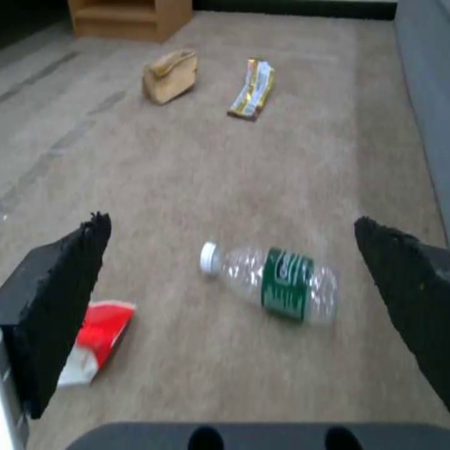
Determine the physical width of the green label at pixel (x=287, y=270). Roughly is fine.
=> 5 centimeters
Estimate depth: the yellow wrapper at pixel (x=250, y=102). Roughly is fine.
=> 78 centimeters
Checking: how far is the green label at pixel (x=287, y=270) from my camera right now? Roughly is fine.
=> 37 centimeters
